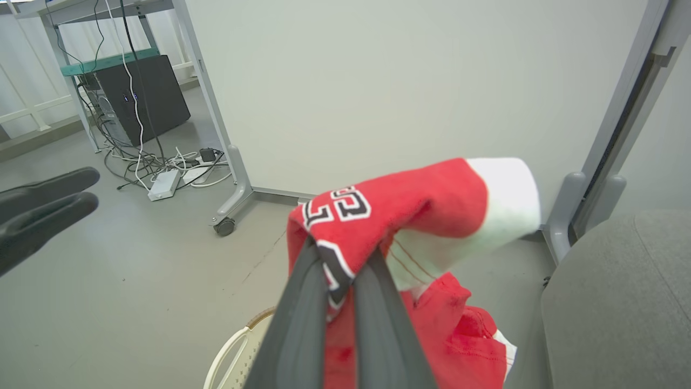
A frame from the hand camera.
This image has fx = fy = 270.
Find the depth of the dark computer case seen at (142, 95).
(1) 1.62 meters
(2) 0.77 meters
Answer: (1)
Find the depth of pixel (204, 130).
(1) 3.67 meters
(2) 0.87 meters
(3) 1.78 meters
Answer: (3)
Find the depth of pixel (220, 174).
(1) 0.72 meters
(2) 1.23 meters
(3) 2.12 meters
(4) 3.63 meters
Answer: (2)
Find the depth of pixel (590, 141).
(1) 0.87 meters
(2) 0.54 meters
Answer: (2)
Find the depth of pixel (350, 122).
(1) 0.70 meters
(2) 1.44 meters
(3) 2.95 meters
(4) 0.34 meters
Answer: (1)
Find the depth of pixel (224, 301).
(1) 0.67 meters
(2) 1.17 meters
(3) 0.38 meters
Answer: (1)
